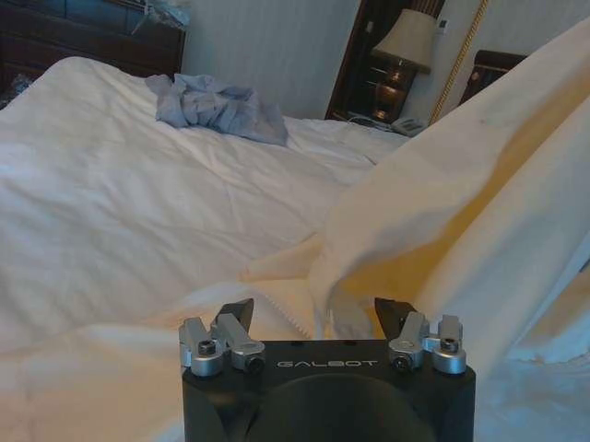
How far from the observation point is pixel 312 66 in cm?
360.1

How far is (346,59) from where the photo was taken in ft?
11.75

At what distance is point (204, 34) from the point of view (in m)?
3.14

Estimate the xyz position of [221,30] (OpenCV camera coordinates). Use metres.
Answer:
(-0.664, -1.719, 3.172)

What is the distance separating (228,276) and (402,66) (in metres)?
2.51

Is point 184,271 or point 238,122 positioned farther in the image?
point 238,122

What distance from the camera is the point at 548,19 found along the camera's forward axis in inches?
73.17

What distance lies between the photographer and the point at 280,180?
0.82 m

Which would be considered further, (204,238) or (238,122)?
(238,122)

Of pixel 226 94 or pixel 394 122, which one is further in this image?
pixel 394 122

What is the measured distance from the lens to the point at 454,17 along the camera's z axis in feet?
7.90

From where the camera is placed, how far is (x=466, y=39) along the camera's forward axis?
2.31 meters

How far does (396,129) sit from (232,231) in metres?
2.06

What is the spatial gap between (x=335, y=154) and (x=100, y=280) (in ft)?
3.19

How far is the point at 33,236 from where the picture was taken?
415 millimetres

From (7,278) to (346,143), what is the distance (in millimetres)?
1290

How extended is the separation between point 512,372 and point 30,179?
703 mm

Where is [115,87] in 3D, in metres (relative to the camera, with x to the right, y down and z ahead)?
(-0.596, -0.457, 1.182)

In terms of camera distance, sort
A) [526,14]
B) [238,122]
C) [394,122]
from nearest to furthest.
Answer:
[238,122] → [526,14] → [394,122]

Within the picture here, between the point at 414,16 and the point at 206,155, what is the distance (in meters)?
2.15

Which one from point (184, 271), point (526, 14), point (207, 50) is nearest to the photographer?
point (184, 271)

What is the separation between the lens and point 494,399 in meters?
0.41

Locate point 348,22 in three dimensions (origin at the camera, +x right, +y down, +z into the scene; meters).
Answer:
(0.494, -1.984, 3.513)
